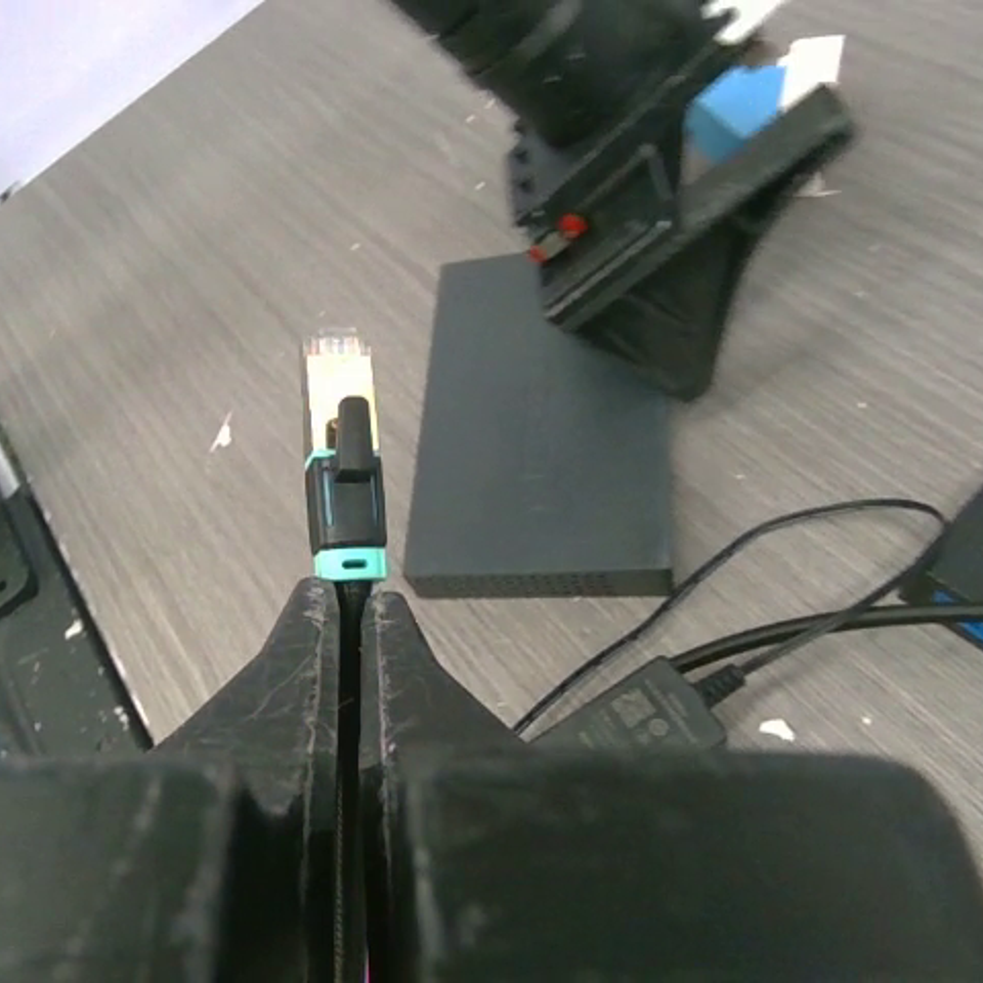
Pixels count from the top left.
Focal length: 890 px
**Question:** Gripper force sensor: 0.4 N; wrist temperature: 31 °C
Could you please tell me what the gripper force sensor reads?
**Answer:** The gripper force sensor reads 0.4 N.

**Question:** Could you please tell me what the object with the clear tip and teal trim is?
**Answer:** A network cable connector

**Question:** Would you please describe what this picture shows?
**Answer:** A black gripper holds a network cable connector with teal trim above a grey wood-grain table, where a flat dark box, some black cables and another black gripper can also be seen.

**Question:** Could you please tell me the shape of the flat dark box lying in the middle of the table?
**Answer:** The flat dark box is rectangular.

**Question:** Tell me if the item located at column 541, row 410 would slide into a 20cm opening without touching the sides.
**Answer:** yes

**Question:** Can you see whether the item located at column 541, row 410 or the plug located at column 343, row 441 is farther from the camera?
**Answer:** the item located at column 541, row 410

